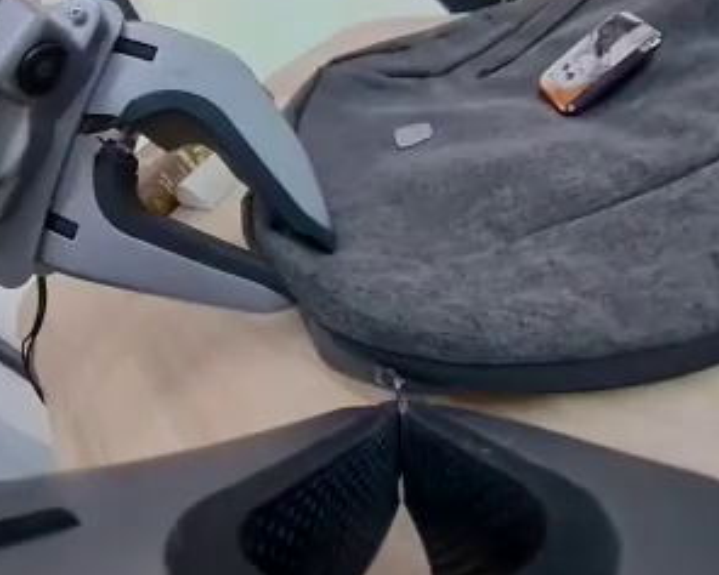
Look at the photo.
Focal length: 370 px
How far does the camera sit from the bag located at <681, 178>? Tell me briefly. 108 millimetres or so.
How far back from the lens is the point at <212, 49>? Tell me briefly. It's 108 millimetres away.
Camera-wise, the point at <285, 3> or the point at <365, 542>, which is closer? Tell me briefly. Closer: the point at <365, 542>
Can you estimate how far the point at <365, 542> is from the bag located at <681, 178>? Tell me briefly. My estimate is 169 millimetres.
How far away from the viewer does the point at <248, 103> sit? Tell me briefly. The point at <248, 103> sits about 118 millimetres away.
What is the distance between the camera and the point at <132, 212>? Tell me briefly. The depth is 125 millimetres.
